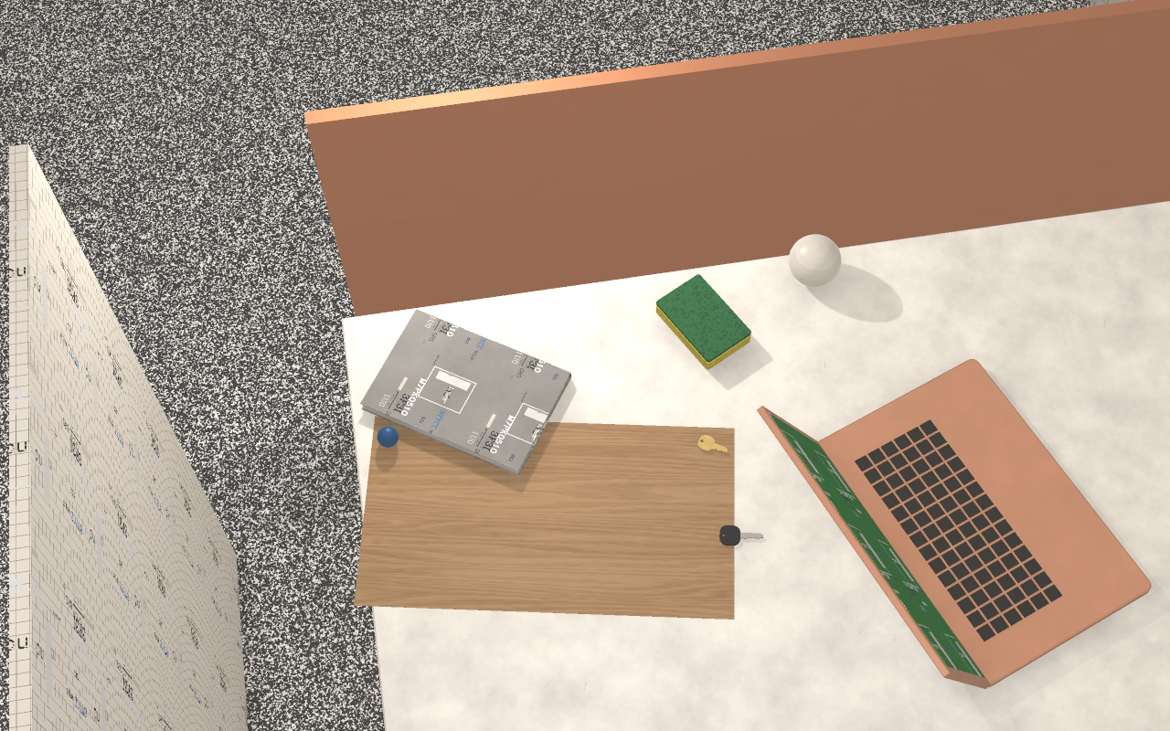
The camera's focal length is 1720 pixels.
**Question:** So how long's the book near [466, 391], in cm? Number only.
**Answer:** 22

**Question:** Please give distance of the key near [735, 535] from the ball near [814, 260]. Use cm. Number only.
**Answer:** 37

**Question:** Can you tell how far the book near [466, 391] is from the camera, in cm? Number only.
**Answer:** 212

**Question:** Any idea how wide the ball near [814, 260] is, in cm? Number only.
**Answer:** 6

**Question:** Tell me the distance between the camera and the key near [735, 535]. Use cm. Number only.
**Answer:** 204

